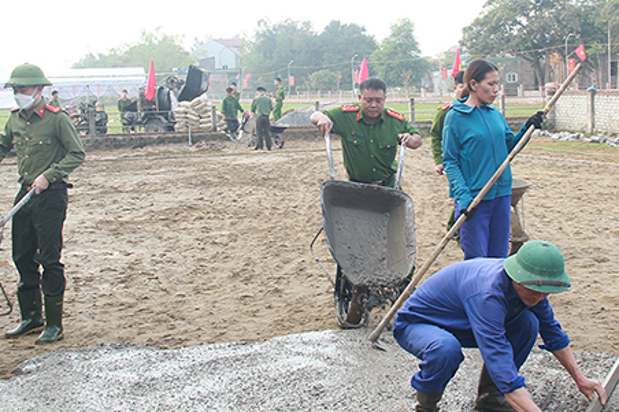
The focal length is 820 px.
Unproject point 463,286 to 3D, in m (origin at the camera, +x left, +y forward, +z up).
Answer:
(-0.71, 3.72, -0.37)

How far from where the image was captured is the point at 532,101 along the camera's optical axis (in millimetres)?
40411

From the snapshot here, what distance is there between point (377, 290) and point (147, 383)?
1550mm

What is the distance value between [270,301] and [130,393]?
6.73 feet

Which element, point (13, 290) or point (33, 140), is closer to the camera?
point (33, 140)

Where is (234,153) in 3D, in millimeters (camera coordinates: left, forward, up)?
(1927, 21264, 1355)

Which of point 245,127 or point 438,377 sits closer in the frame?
point 438,377

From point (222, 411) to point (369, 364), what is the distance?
98cm

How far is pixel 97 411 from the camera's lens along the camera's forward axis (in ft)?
14.1

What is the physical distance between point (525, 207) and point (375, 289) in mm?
5882

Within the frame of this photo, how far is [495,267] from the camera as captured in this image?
3569 mm

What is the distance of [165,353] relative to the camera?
17.0 feet

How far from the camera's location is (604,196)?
11171 mm

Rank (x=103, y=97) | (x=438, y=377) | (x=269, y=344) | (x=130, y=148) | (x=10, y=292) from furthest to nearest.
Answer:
(x=103, y=97)
(x=130, y=148)
(x=10, y=292)
(x=269, y=344)
(x=438, y=377)

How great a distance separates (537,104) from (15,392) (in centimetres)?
3290

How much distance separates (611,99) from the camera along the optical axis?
2247 centimetres

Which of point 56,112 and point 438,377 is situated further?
point 56,112

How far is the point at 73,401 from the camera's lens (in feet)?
14.6

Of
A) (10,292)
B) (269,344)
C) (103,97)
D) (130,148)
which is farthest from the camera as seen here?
(103,97)

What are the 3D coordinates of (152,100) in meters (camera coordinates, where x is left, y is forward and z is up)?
(5.10, 26.78, 3.44)

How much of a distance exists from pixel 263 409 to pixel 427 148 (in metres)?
18.8

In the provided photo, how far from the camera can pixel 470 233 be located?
4848mm

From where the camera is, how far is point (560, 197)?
1130 cm
